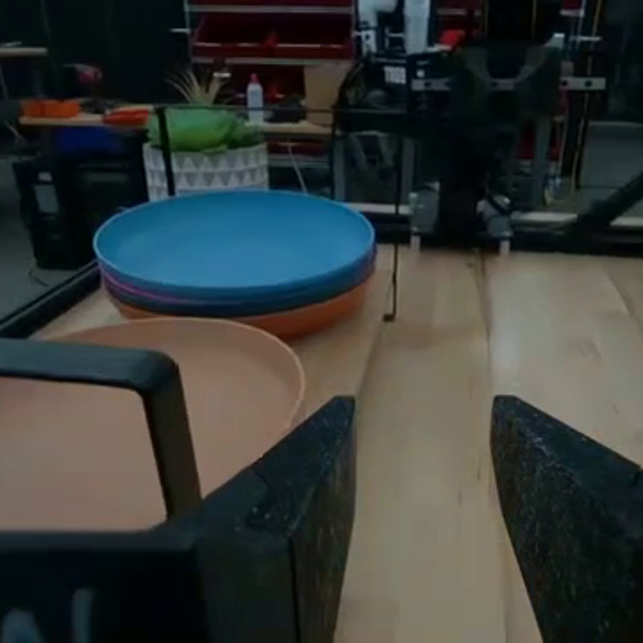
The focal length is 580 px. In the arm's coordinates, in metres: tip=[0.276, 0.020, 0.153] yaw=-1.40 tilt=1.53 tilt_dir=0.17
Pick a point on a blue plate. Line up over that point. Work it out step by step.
Blue plate: at (220, 247)
Going straight down, the gripper lands: below the picture
Error right in the picture ≈ -0.136 m
Error up in the picture ≈ 0.353 m
Picture right, in the arm's axes = (cos(yaw), sin(yaw)) = (cos(-1.40), sin(-1.40)) = (0.170, -0.985)
Picture up, in the arm's axes = (-sin(yaw), cos(yaw)) = (0.985, 0.170)
Move = error right × picture right + error up × picture up = -0.136 × (0.170, -0.985) + 0.353 × (0.985, 0.170) = (0.325, 0.194) m
New position = tip + move = (0.276, 0.020) + (0.325, 0.194) = (0.601, 0.214) m
Distance to move = √(0.325² + 0.194²) = 0.378 m
Lined up before moving (within 0.02 m)? 0.378 ≥ 0.02, so no
